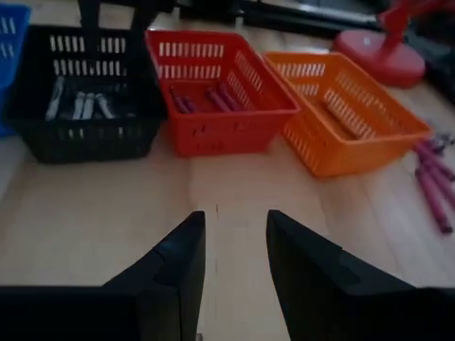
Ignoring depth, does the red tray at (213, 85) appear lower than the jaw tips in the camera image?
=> no
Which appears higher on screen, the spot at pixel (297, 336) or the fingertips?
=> the fingertips
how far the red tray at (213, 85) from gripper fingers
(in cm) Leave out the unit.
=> 28.1
